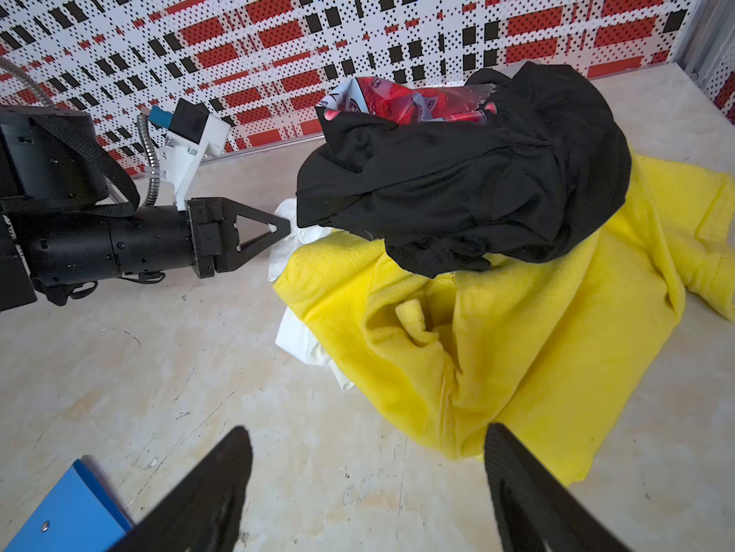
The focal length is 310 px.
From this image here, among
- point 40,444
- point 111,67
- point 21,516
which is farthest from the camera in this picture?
point 111,67

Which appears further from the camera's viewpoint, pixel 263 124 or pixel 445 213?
pixel 263 124

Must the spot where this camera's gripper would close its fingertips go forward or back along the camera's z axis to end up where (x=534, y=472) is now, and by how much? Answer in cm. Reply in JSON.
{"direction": "back", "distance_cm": 2.0}

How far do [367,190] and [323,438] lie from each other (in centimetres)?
21.0

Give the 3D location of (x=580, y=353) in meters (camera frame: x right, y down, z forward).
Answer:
(0.137, 0.046, 0.198)

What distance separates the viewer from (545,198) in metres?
0.185

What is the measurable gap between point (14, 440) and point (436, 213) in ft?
1.812

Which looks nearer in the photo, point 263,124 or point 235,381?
point 235,381

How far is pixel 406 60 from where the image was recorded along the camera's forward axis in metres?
0.481

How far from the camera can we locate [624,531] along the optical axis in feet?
0.659

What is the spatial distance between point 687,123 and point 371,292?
414mm

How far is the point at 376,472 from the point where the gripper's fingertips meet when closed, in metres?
0.193

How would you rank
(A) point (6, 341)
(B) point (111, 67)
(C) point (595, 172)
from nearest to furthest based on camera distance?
1. (C) point (595, 172)
2. (A) point (6, 341)
3. (B) point (111, 67)

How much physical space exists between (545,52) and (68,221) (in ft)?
1.962

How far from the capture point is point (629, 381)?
199 mm

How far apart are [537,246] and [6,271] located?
0.359m

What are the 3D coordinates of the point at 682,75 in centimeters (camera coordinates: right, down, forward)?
(40.1, -23.9, 38.3)

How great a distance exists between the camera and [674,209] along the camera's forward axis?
0.279m

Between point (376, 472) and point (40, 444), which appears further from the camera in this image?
point (40, 444)

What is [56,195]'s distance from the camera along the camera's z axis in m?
0.224

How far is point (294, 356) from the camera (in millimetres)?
332

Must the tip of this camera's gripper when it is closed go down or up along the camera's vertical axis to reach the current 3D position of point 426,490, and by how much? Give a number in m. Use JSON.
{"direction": "down", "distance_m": 0.107}

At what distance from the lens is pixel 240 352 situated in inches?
13.95

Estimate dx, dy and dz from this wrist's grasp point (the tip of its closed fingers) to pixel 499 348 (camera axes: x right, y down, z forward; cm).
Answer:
(8.7, -0.4, 10.8)

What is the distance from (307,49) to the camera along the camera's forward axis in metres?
0.480

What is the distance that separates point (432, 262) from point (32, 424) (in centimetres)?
51.9

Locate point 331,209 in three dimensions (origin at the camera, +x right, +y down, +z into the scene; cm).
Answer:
(-2.5, -4.4, 21.4)
